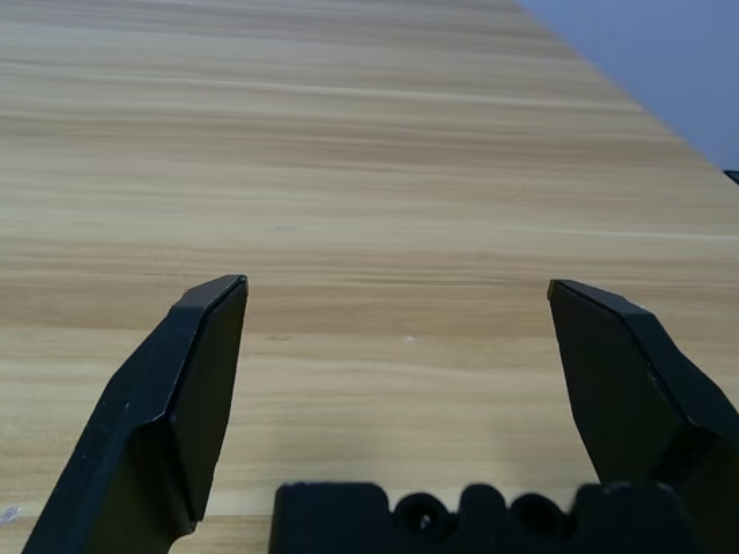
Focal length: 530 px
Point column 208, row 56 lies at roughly 45 cm from the camera.
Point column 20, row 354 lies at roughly 20 cm from the camera.
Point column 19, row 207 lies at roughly 28 cm from the camera.
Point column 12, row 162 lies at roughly 31 cm from the camera.
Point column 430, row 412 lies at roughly 21 cm from the camera.
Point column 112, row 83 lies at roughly 40 cm from the camera.
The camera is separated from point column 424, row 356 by 23 cm.
